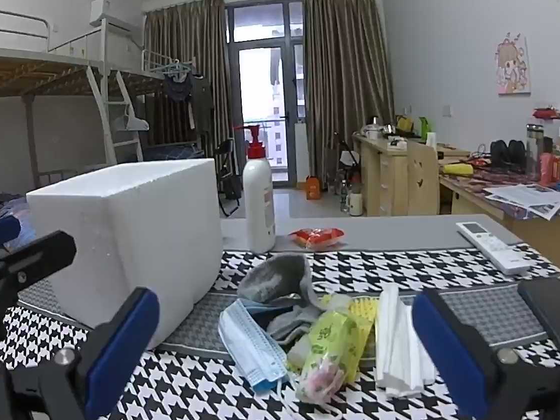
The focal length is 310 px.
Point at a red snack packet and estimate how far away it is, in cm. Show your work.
Location: (310, 238)
Edges: (292, 239), (340, 239)
Span in pixels = 340 - 292 = 48 px
Real span ≈ 7.9 cm
Distance from the camera = focal length * real span / span in pixels = 310 * 7.9 / 48 = 51.0 cm
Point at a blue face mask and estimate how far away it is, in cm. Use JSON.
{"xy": [258, 355], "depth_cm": 23.8}
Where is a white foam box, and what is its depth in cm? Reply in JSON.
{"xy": [144, 224], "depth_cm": 24.6}
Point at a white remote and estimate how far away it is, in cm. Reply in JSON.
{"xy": [510, 260], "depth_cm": 34.4}
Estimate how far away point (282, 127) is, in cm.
402.7
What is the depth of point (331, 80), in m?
3.599
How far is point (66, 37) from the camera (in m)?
2.228
